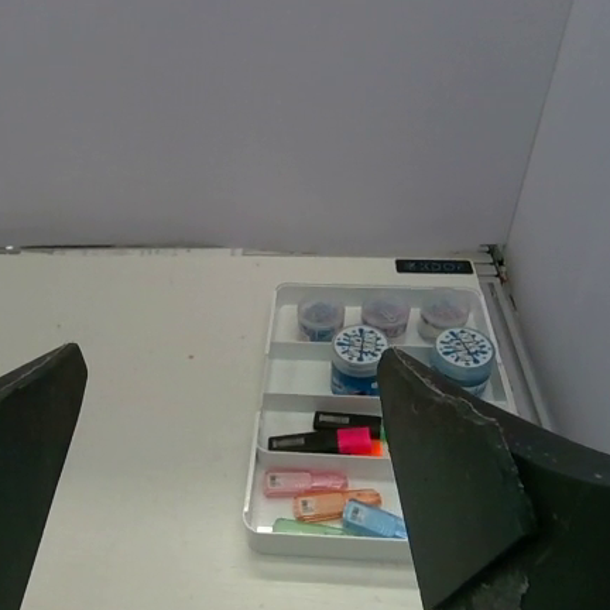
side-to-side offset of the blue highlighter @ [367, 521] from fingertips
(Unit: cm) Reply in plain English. Compared with the fingertips, the blue highlighter @ [367, 521] sits off to the side by 11.3 cm to the right.
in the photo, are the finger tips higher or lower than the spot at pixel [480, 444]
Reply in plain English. The finger tips are higher in the photo.
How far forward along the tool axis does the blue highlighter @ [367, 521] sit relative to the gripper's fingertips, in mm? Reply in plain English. Counting only the direction the gripper points, the blue highlighter @ [367, 521] is ahead of the jaw tips by 83 mm.
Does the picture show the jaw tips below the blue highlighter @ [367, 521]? No.
